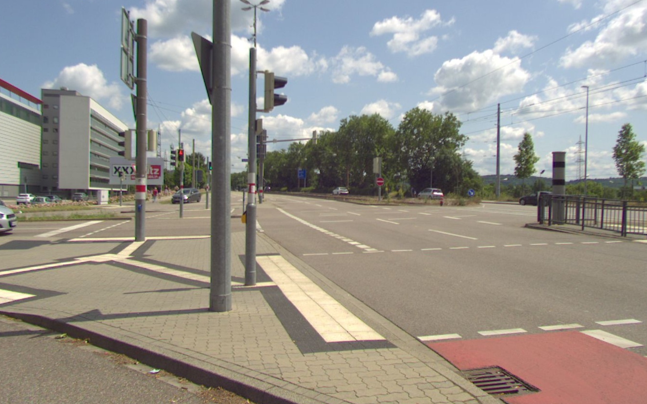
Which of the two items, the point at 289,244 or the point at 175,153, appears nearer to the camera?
the point at 289,244

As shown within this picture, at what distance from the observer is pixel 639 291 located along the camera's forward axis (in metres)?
6.69

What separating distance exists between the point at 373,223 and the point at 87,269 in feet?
43.4

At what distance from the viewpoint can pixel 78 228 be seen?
1868 centimetres

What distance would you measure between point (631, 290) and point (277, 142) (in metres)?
35.6

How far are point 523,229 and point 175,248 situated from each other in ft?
37.5

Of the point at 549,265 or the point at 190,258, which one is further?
the point at 190,258

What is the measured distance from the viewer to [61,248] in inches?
505

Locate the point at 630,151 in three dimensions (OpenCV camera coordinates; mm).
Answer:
(29970, -4767, 47572)

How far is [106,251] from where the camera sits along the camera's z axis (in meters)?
12.1

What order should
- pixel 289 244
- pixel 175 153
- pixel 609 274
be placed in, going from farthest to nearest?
1. pixel 175 153
2. pixel 289 244
3. pixel 609 274

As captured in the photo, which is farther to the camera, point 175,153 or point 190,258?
point 175,153

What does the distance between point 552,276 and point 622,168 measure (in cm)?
4821

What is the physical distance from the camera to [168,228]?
18476 mm

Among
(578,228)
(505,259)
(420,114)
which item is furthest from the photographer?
(420,114)

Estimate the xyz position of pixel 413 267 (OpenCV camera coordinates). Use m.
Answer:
(1.66, 1.17, 8.95)

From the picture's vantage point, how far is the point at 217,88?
221 inches

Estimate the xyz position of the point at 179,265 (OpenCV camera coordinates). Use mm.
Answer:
(-2942, 1243, 9799)

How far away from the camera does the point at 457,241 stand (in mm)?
12944

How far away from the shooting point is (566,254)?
10.2 metres

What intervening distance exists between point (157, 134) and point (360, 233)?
7.01m

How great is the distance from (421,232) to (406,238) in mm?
2303

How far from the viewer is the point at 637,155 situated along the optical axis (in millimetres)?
46287
